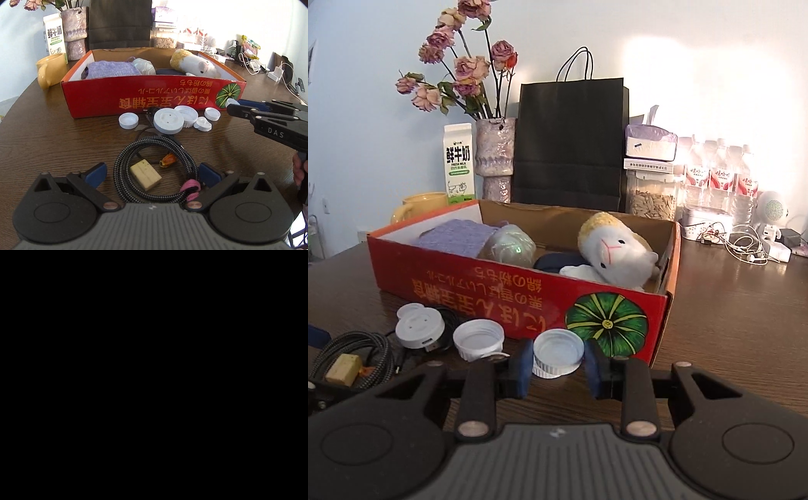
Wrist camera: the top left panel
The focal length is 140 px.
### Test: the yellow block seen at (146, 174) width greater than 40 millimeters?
No

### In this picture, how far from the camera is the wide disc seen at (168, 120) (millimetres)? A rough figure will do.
186 millimeters

